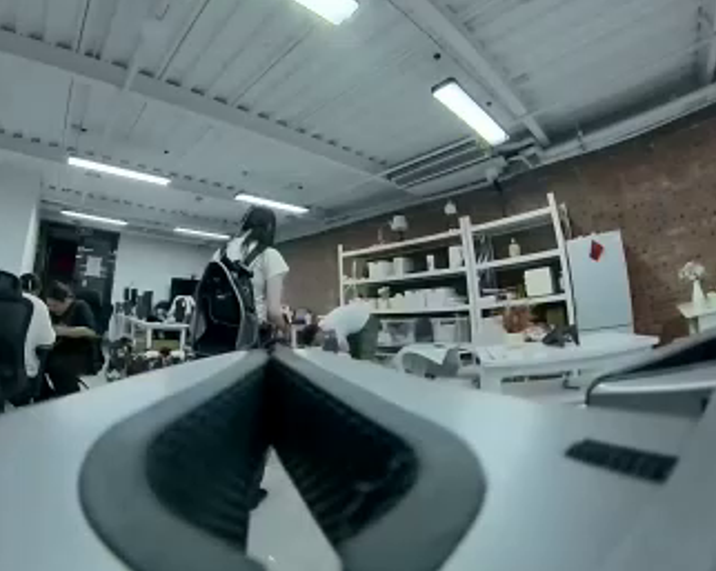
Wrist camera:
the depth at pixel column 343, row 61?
2.31 m or so.
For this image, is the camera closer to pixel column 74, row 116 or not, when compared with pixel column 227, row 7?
no
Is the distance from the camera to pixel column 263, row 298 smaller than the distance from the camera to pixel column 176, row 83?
yes
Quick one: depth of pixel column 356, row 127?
That's 3.47 m.
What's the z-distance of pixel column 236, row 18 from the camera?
Pixel column 236, row 18 sits about 1.68 m away.
